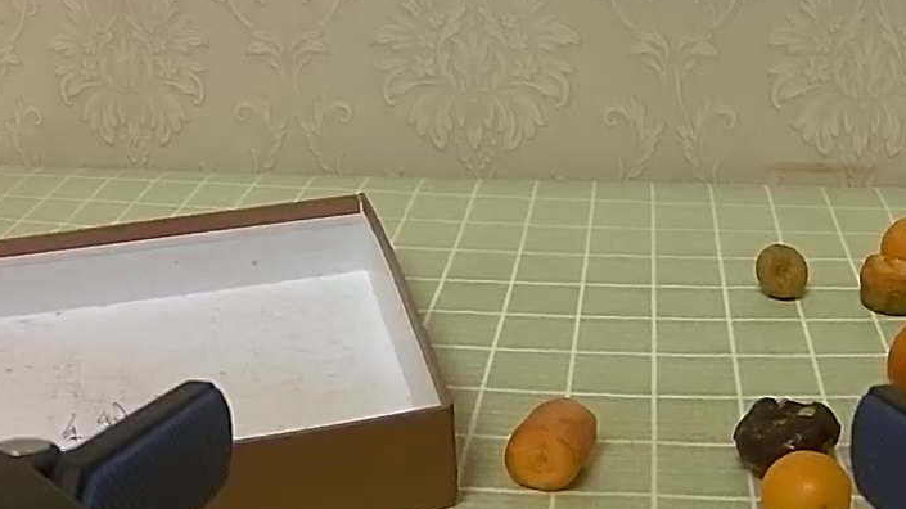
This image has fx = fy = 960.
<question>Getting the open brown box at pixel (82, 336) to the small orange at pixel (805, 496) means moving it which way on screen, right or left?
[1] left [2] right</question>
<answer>2</answer>
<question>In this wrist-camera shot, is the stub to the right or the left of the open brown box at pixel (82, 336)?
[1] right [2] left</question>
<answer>1</answer>
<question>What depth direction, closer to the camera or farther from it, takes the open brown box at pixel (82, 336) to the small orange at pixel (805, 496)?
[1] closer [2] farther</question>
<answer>1</answer>
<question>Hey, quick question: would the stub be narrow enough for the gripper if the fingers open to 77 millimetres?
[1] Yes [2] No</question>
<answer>1</answer>
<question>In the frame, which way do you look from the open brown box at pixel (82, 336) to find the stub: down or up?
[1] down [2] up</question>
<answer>1</answer>
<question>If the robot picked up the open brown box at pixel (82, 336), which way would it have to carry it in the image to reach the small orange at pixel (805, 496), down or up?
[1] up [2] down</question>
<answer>2</answer>
